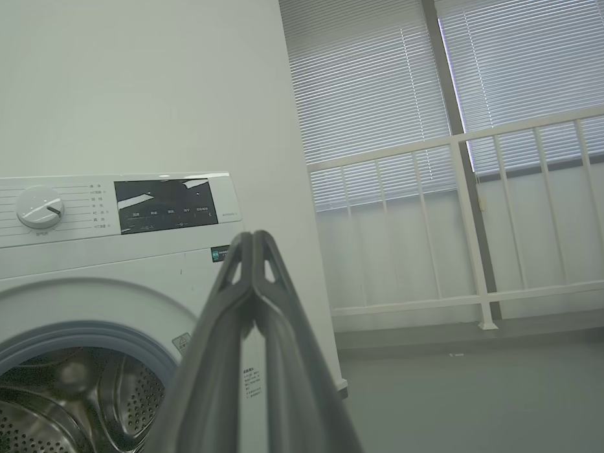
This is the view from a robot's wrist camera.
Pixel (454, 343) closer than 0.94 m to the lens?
Nope
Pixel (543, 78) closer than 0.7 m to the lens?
Nope
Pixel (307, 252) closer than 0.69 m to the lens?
Nope
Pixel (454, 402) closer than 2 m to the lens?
Yep
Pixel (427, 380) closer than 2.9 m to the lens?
Yep
